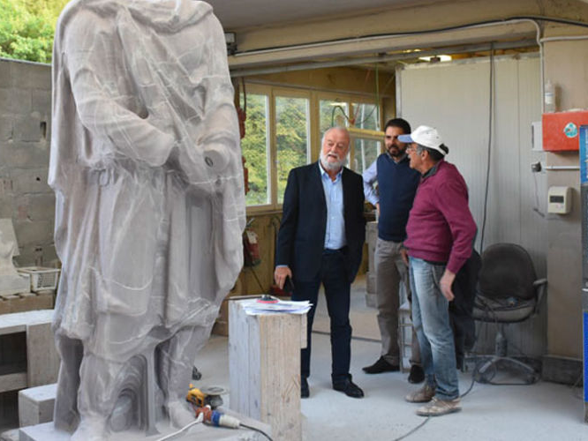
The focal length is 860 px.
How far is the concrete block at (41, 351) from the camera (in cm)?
459.0
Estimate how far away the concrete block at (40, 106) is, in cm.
644.9
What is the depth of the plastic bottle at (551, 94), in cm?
528.5
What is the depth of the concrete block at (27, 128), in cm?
636.7
